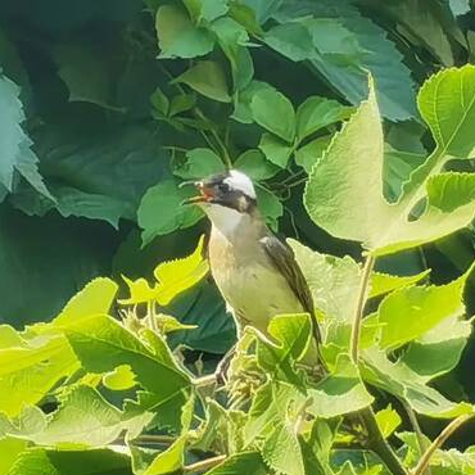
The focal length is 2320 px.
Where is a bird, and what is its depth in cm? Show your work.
Position in the image: (252, 259)
Edge pixels: (211, 175), (306, 365)
Apparent size = sqrt((306 - 211)**2 + (365 - 175)**2) = 212 px
Actual size ~ 17.5 cm
Depth = focal length * actual size / apparent size = 2320 * 17.5 / 212 = 191.5 cm
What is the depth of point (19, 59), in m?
1.748
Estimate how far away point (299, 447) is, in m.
1.005
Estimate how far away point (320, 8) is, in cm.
185.9
